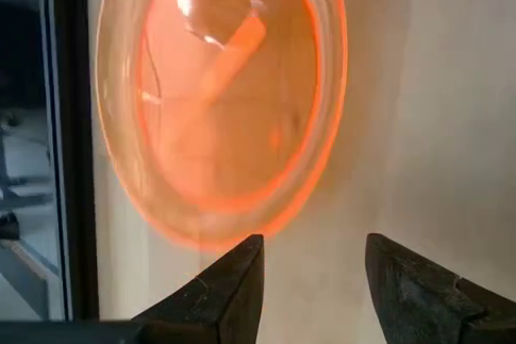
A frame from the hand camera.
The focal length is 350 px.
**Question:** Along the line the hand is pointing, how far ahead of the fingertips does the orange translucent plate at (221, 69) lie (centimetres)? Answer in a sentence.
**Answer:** Along where the gripper points, the separation between its tips and the orange translucent plate is 8 centimetres.

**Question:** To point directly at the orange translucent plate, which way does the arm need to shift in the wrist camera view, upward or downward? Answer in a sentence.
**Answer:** To point right at the orange translucent plate, the image-frame shift for the gripper is up.

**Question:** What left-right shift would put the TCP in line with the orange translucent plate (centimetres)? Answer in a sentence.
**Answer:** Taken left-right from the claw, the orange translucent plate is located 4 centimetres to the left.

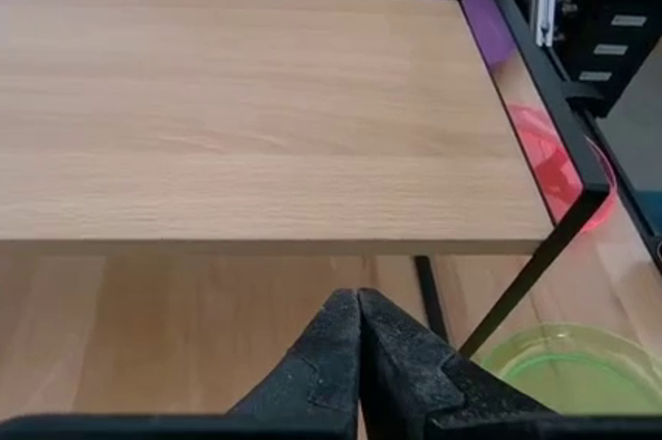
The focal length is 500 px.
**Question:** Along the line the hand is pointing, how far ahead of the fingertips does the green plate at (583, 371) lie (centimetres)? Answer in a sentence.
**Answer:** Along where the gripper points, the separation between its tips and the green plate is 19 centimetres.

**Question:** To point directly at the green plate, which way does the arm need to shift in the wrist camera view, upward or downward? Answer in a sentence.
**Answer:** To point right at the green plate, the image-frame shift for the gripper is down.

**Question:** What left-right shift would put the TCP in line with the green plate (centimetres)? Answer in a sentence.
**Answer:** Taken left-right from the claw, the green plate is located 17 centimetres to the right.

